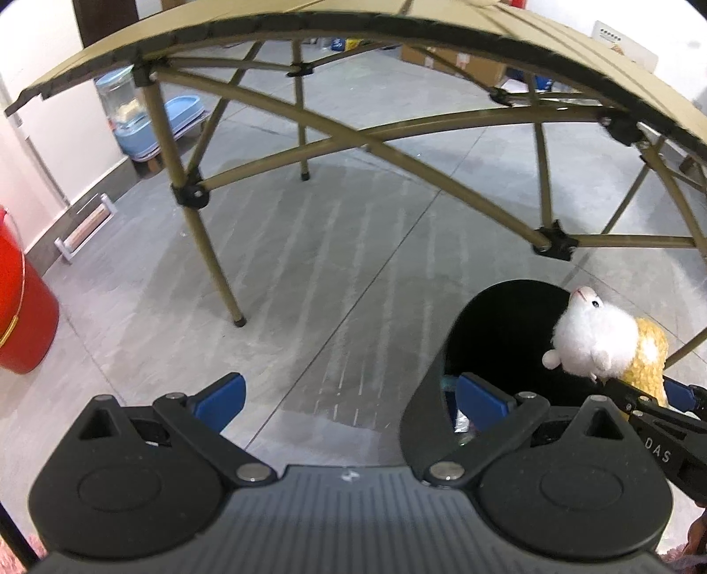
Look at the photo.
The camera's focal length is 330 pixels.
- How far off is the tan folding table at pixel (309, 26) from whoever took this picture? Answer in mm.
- 128 mm
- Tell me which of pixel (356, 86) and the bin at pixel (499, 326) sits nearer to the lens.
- the bin at pixel (499, 326)
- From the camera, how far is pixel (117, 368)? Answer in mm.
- 518 mm
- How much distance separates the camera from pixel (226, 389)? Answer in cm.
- 11.5 cm
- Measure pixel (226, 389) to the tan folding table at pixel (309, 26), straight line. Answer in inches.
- 7.0 in
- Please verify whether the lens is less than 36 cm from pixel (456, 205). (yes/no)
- no
